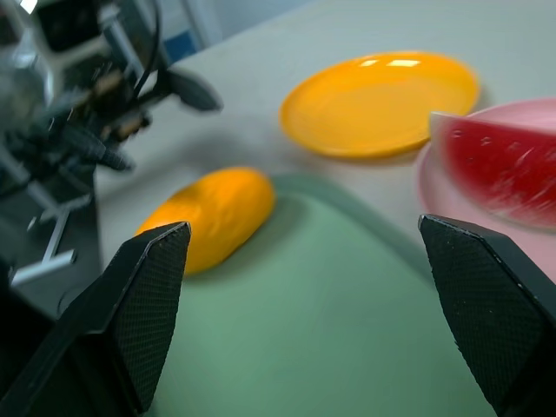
Along the camera's viewing axis, the surface at (360, 62) is 41 centimeters out.
The camera sees the surface at (167, 230) at a depth of 9 centimeters.
The depth of the surface at (498, 102) is 30 centimeters.
From the look of it, the surface at (101, 145) is 24 centimeters from the camera.
The estimated distance from the surface at (478, 113) to the surface at (295, 149) is 16 centimeters.
From the viewpoint of this photo, the surface at (478, 113) is 27 centimeters away.
